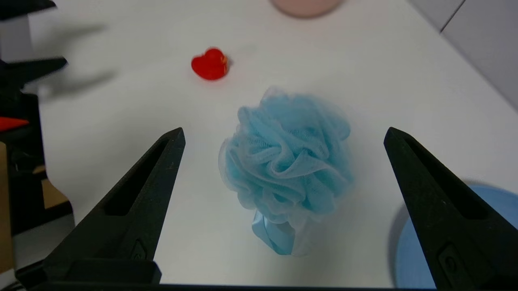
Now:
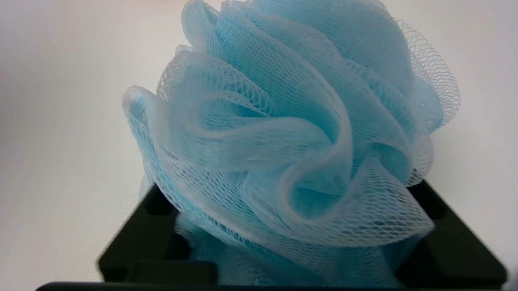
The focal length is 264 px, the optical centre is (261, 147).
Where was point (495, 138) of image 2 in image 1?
hidden
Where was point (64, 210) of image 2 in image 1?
[182, 192]
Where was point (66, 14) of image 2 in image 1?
[171, 101]
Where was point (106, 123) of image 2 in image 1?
[197, 150]
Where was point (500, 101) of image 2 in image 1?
[390, 123]
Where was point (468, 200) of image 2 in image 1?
[377, 171]
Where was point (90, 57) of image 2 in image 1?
[185, 120]
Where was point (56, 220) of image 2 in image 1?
[179, 196]
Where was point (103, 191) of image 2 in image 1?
[199, 181]
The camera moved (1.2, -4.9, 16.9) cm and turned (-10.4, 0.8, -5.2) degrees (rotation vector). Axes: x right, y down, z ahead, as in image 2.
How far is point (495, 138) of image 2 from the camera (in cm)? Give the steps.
In image 1: hidden, so can't triangulate
Estimated depth ≈ 17.0 cm
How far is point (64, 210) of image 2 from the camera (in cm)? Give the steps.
In image 1: (182, 192)
Lens distortion: small
Corrected for the turn = (182, 192) rotated by (10.4, -0.8, 5.2) degrees = (177, 136)
Parallax in x = 177 − 64 = 113 px
Pixels from centre = 177 − 261 = -84 px
Depth = (focal length × move right − pixels from centre × move ahead) ÷ parallax = (264 × 1.2 − (-84) × 16.9) ÷ 113 = (316.8 − (-1419.6)) ÷ 113 = 1736.4 ÷ 113 = 15.4 cm
